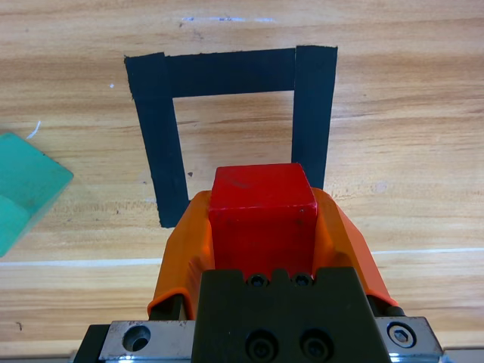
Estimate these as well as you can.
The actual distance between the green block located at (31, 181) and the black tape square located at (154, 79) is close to 3.2 inches.
